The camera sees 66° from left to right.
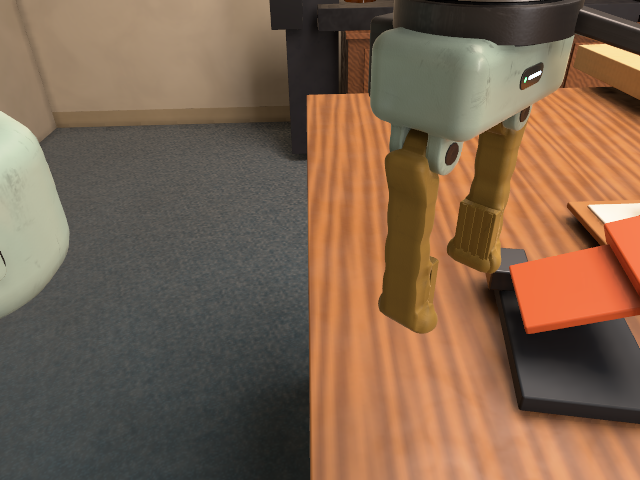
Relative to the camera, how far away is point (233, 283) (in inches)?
68.98

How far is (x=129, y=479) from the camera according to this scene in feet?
3.771

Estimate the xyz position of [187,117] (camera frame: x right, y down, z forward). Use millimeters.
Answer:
(-820, -758, 3071)

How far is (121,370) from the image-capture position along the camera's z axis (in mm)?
1426

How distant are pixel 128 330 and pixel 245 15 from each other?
195.6 cm

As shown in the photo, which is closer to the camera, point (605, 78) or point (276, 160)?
point (605, 78)

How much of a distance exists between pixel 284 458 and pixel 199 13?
2438 millimetres

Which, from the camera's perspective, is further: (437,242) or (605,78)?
(605,78)

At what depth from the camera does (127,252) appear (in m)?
1.927

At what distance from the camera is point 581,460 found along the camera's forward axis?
331 mm

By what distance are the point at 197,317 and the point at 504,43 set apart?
5.066 feet

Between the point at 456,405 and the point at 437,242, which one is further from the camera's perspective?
the point at 437,242

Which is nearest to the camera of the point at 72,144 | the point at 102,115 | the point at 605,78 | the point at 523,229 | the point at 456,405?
the point at 456,405

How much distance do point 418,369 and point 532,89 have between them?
0.851 feet

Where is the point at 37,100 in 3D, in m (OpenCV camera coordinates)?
(-1.639, -0.809, 2.877)

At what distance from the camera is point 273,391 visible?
1.353m

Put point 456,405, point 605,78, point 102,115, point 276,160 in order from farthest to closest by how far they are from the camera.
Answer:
1. point 102,115
2. point 276,160
3. point 605,78
4. point 456,405

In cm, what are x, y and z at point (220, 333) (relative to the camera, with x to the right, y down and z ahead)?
(-31.0, 29.1, 154.4)

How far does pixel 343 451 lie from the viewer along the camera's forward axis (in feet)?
1.113

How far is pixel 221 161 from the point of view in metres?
2.619

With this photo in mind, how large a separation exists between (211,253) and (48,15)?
1874 mm

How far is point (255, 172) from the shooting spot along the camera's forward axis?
250.0cm

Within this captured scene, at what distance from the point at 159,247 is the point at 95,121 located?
5.091 feet
